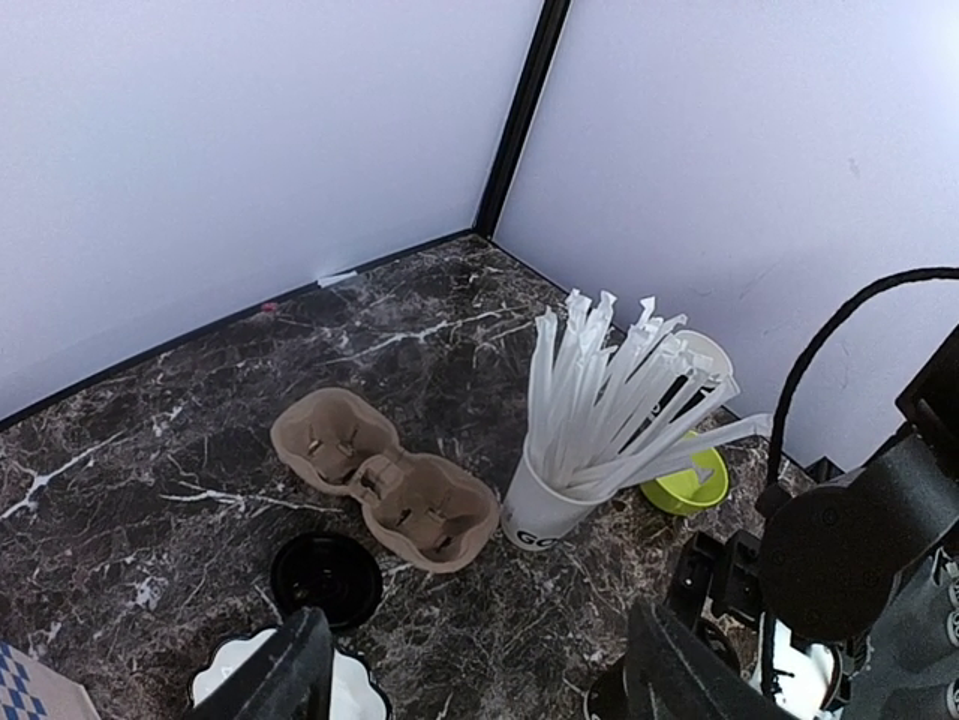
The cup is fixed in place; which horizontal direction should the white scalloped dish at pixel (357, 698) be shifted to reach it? Right
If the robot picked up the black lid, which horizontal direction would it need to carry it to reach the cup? Right
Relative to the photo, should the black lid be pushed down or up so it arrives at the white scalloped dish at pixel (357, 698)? Down
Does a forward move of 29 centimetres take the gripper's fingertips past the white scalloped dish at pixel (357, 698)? Yep
